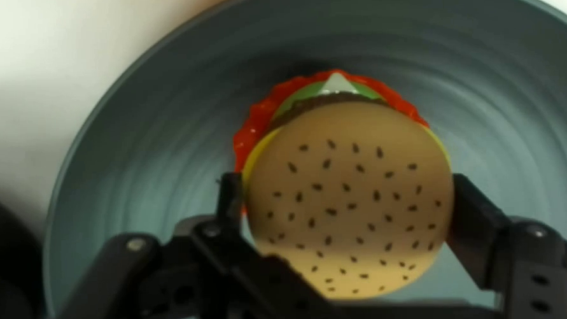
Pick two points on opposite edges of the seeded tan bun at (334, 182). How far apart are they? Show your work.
Physical size ≈ 6.4 cm
Opposite edges: (266, 135), (436, 254)
Size in the image = √((436 − 266)² + (254 − 135)²) = 208 px
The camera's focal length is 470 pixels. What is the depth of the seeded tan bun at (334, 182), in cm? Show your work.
Distance from the camera = focal length × physical size ÷ size in the image = 470 × 6.4 ÷ 208 = 14.5 cm
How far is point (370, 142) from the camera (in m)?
0.135
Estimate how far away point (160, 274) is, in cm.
11.2
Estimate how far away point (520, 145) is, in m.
0.197
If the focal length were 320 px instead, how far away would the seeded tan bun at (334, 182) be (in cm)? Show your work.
Distance from the camera = focal length × physical size ÷ size in the image = 320 × 6.4 ÷ 208 = 9.8 cm
